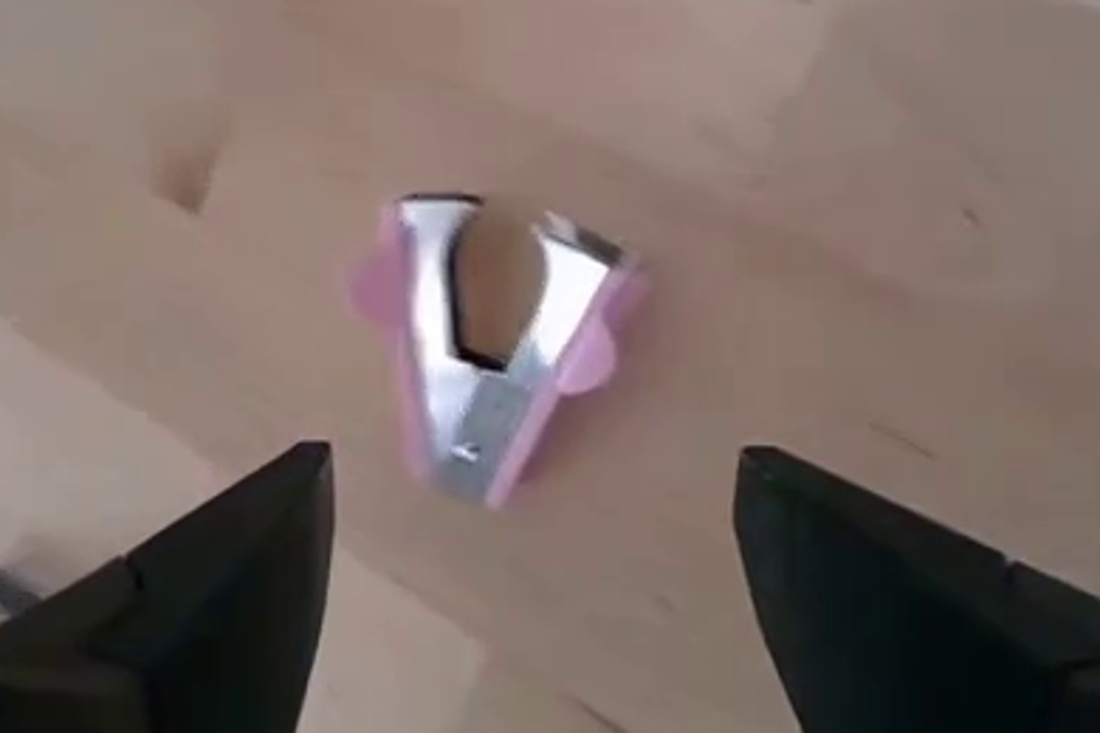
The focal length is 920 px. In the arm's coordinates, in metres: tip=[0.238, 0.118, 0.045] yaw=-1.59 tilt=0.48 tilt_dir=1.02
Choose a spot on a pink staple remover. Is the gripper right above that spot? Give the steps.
Pink staple remover: at (478, 404)
Spot straight below the gripper: (652, 395)
Gap right in the image: about -0.027 m
Gap up in the image: about -0.002 m
Image right, in the arm's axes = (cos(yaw), sin(yaw)) = (cos(-1.59), sin(-1.59)) = (-0.019, -1.000)
Image up, in the arm's axes = (-sin(yaw), cos(yaw)) = (1.000, -0.019)
Move = gap right * image right + gap up * image up = -0.027 * (-0.019, -1.000) + (-0.002) * (1.000, -0.019) = (-0.001, 0.027) m
Goal = tip + move = (0.238, 0.118) + (-0.001, 0.027) = (0.237, 0.145) m
Length of the move = sqrt((-0.001)^2 + 0.027^2) = 0.027 m
Lined up (within 0.02 m)? 0.027 >= 0.02, so no
